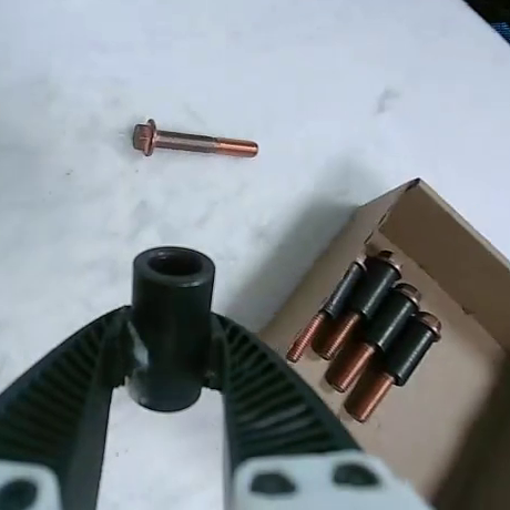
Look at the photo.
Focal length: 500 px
Who's farther from the camera here, the black sleeve or the copper bolt?
=> The copper bolt
From where this photo was taken, how far away is the cardboard box (centimeters)?
=> 27.6 cm
Before I go further, how long is the black sleeve (centimeters)?
=> 4.2 cm
Would a ruler show the black sleeve as wider than 0.8 cm? Return a boolean.
=> True
